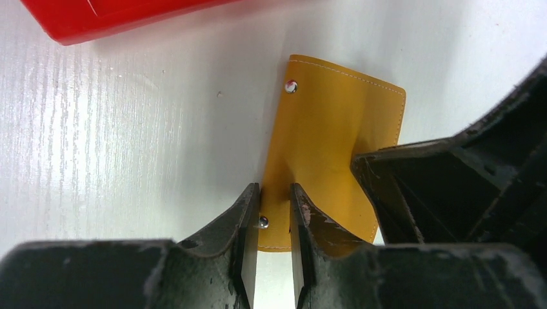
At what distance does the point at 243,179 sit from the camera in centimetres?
14.8

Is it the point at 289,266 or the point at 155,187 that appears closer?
the point at 155,187

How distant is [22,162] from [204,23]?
0.313ft

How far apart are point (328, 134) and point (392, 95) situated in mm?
49

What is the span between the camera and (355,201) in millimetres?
167

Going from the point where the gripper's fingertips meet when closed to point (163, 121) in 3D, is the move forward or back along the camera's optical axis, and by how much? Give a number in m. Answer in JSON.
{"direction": "back", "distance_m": 0.020}

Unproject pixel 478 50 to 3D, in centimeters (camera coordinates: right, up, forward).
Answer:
(14.3, 7.5, 19.7)

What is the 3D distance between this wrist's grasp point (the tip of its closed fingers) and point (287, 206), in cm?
1.3

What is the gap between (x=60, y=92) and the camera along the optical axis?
112mm

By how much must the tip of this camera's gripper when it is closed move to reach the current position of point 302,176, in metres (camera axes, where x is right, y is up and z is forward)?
(0.016, 0.007, 0.004)

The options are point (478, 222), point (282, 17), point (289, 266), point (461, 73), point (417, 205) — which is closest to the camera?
point (478, 222)

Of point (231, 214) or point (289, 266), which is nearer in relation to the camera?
point (231, 214)

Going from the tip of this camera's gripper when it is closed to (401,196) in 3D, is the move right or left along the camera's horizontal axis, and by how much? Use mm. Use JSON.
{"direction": "right", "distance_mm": 56}

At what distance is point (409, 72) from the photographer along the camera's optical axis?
17.8 centimetres

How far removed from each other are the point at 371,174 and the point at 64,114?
0.141 metres

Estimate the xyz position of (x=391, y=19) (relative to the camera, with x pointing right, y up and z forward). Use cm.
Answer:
(6.8, 8.1, 16.6)

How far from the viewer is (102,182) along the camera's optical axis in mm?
124

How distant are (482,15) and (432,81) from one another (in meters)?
0.062

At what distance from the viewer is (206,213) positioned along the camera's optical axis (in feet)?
0.473

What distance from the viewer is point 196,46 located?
128 mm

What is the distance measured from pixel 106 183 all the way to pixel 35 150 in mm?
29

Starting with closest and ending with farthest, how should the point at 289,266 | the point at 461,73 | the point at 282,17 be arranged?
the point at 282,17 → the point at 289,266 → the point at 461,73

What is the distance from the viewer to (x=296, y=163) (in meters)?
0.151

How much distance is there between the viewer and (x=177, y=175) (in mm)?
135

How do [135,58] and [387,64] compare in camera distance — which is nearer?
[135,58]

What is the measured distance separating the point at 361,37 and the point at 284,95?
0.197 feet

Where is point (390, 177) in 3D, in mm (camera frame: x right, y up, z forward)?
(51, -10, 127)
